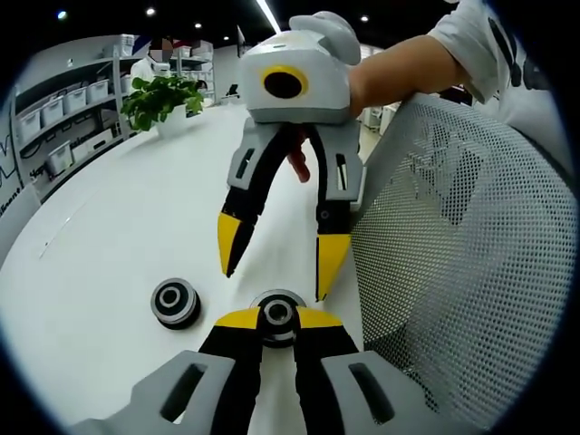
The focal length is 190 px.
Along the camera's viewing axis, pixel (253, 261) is 179 mm out.
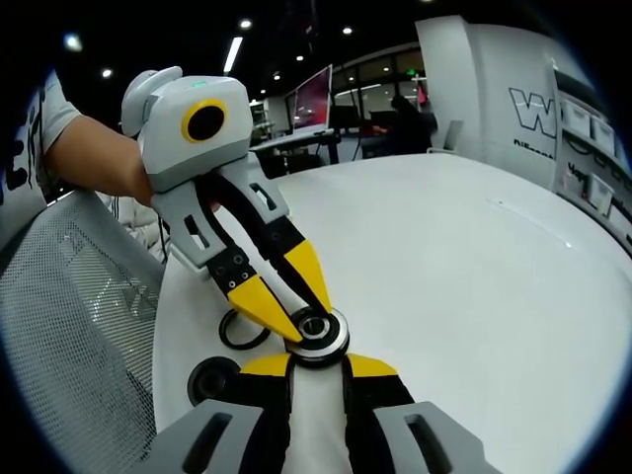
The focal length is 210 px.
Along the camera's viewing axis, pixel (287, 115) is 4282 mm out.
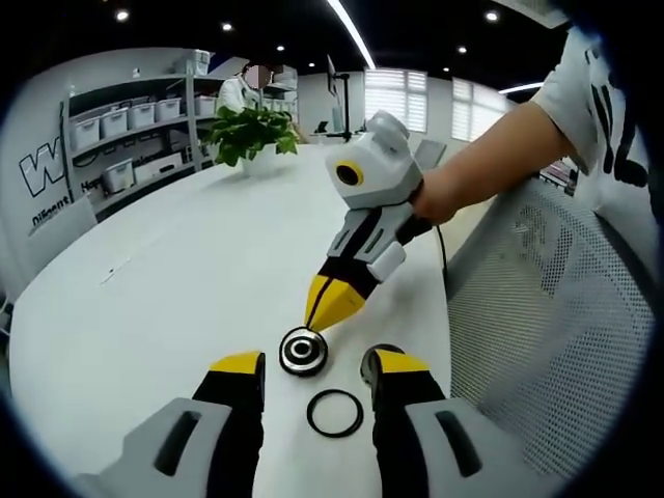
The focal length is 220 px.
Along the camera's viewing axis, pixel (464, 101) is 3452 mm out.
